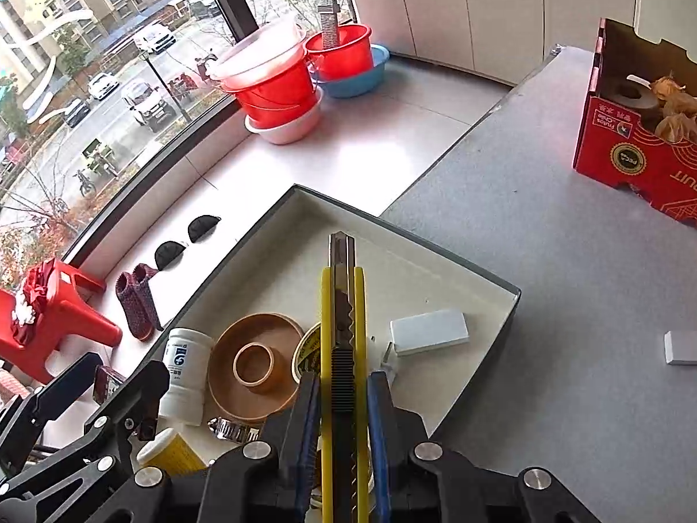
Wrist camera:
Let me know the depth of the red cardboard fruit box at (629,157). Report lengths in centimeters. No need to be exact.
21 cm

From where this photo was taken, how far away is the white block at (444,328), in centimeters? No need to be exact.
22 cm

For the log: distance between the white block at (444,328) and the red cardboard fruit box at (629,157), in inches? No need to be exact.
9 in

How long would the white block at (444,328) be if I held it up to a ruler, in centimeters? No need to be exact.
5 cm

